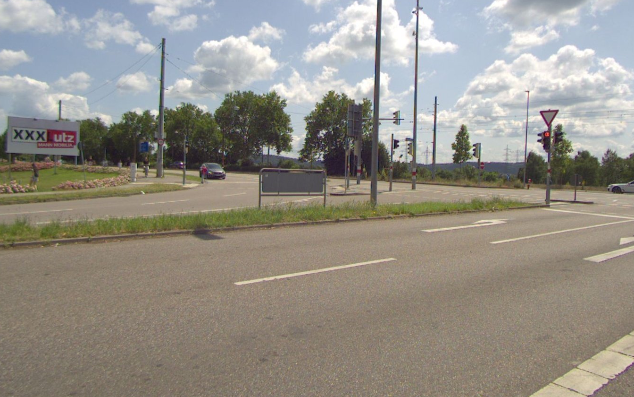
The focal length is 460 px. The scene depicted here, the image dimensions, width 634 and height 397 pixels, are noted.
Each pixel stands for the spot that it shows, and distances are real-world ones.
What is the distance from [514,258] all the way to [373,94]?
23.3 ft

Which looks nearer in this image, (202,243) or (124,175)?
(202,243)

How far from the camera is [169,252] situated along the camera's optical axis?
7.08m

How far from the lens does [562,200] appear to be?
2230cm

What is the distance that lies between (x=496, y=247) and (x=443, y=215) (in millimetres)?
4848

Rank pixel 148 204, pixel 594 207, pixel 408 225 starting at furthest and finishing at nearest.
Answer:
pixel 594 207, pixel 148 204, pixel 408 225

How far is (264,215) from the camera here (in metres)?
10.6

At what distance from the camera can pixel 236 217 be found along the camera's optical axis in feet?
32.4

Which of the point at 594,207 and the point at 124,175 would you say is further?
the point at 124,175

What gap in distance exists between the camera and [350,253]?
7554 mm

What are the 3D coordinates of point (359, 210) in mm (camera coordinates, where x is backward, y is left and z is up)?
(-12494, -1137, -293)

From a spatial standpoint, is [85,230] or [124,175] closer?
[85,230]

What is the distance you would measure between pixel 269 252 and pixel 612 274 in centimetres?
518

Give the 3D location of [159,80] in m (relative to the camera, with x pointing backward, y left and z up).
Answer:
(-40.16, 13.92, 9.98)

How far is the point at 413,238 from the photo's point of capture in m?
9.22

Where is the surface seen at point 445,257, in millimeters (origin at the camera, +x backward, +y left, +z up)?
(-7560, -2046, -900)

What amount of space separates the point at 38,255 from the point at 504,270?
21.6 ft

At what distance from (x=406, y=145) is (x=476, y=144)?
9673 mm

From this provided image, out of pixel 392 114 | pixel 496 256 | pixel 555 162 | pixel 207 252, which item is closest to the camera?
pixel 207 252

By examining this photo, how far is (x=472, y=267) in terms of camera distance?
6.97 metres

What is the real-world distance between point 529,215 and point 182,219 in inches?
418

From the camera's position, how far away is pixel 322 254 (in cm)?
736

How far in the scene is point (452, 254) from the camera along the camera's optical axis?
26.1ft
